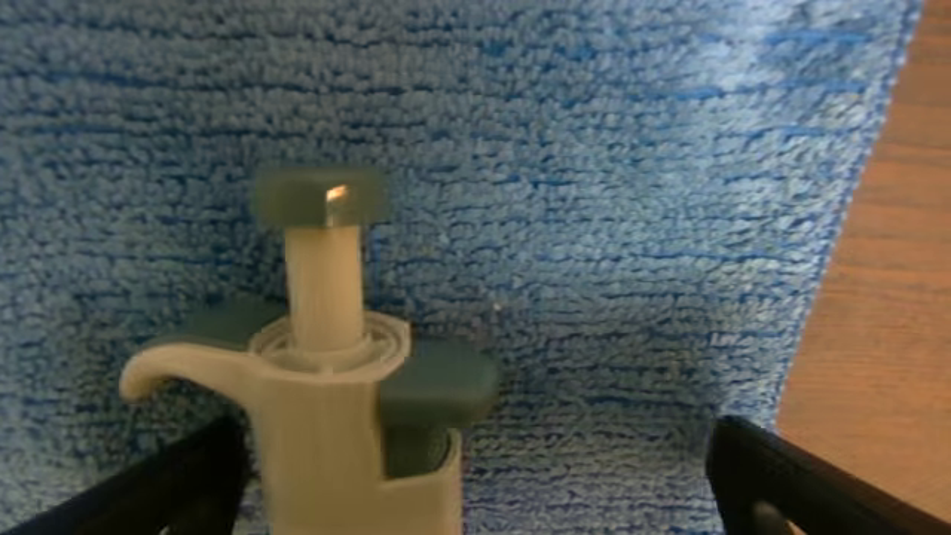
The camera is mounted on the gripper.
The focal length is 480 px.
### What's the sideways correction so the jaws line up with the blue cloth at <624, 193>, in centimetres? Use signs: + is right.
3

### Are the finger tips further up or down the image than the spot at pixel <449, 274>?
down

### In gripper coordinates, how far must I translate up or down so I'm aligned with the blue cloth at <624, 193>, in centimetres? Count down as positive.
-5

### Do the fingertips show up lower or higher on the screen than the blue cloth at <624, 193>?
lower

